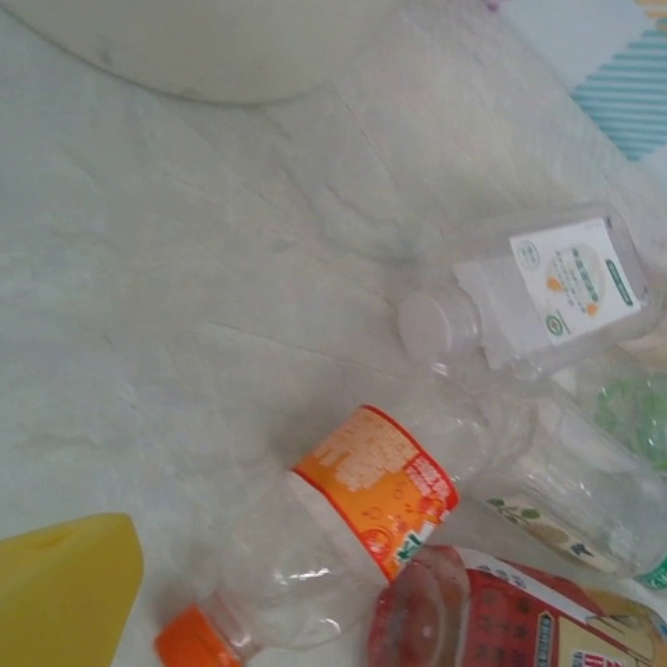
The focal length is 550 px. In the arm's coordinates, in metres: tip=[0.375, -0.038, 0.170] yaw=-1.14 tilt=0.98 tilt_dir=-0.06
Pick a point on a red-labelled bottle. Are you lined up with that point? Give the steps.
Red-labelled bottle: at (513, 626)
Where the gripper would land, going straight down: (186, 542)
Gap right in the picture ≈ 0.104 m
Gap up in the picture ≈ -0.030 m
Picture right, in the arm's axes = (cos(yaw), sin(yaw)) = (cos(-1.14), sin(-1.14)) = (0.418, -0.909)
Picture up, in the arm's axes = (-sin(yaw), cos(yaw)) = (0.909, 0.418)
Move = gap right × picture right + gap up × picture up = 0.104 × (0.418, -0.909) + (-0.030) × (0.909, 0.418) = (0.016, -0.107) m
Goal = tip + move = (0.375, -0.038) + (0.016, -0.107) = (0.391, -0.145) m
Distance to move = √(0.016² + (-0.107)²) = 0.108 m
Lined up (within 0.02 m)? 0.108 ≥ 0.02, so no
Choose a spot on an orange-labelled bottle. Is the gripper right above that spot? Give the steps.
Orange-labelled bottle: at (374, 493)
Where the gripper would land, going straight down: (186, 542)
Gap right in the picture ≈ 0.051 m
Gap up in the picture ≈ 0.016 m
Picture right, in the arm's axes = (cos(yaw), sin(yaw)) = (cos(-1.14), sin(-1.14)) = (0.418, -0.909)
Picture up, in the arm's axes = (-sin(yaw), cos(yaw)) = (0.909, 0.418)
Move = gap right × picture right + gap up × picture up = 0.051 × (0.418, -0.909) + 0.016 × (0.909, 0.418) = (0.036, -0.040) m
Goal = tip + move = (0.375, -0.038) + (0.036, -0.040) = (0.411, -0.078) m
Distance to move = √(0.036² + (-0.040)²) = 0.054 m
Lined up (within 0.02 m)? 0.054 ≥ 0.02, so no
